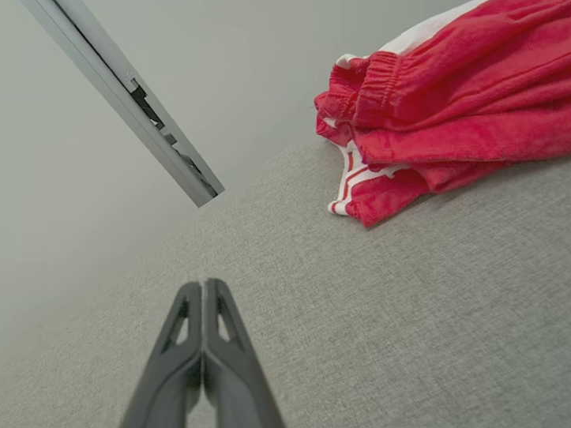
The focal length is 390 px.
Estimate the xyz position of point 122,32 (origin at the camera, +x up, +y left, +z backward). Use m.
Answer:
(0.293, 0.261, -0.614)

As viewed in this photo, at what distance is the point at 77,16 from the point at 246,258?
537mm

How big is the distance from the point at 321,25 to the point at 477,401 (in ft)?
2.136

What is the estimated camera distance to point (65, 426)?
255 millimetres

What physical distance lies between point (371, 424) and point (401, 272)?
8.5cm

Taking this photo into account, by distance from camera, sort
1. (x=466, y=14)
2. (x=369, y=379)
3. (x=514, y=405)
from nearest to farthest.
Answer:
(x=514, y=405)
(x=369, y=379)
(x=466, y=14)

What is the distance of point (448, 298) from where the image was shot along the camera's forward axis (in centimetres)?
20.4

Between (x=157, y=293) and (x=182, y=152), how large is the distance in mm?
439

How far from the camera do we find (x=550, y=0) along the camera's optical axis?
0.905ft

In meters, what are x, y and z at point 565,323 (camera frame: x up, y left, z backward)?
(-0.044, -0.110, -0.174)

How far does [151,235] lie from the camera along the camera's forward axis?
0.758 metres

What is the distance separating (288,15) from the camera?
0.673 meters

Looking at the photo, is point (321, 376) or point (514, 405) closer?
point (514, 405)

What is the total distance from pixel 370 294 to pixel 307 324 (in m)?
0.038

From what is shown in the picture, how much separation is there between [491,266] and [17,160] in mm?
732

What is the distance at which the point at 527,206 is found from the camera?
224 mm

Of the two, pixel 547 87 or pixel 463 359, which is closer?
pixel 463 359

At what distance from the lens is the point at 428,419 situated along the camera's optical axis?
0.546ft

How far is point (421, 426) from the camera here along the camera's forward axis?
6.52 inches

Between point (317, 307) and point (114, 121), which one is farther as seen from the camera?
point (114, 121)

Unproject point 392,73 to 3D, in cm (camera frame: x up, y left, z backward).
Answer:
(8.2, -6.0, -25.7)

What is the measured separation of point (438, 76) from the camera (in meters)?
0.252

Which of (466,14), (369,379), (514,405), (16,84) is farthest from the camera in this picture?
(16,84)
